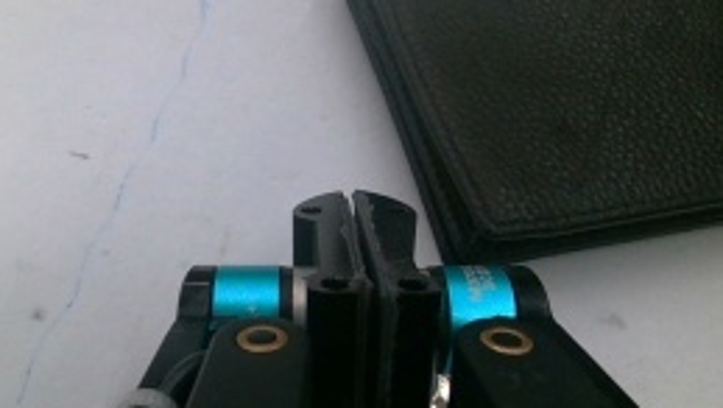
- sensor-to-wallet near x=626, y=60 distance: 5.8in.
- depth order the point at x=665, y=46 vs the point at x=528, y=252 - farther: The point at x=665, y=46.
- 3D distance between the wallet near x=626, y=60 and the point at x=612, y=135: 0.9in.
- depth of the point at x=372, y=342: 3.2in.
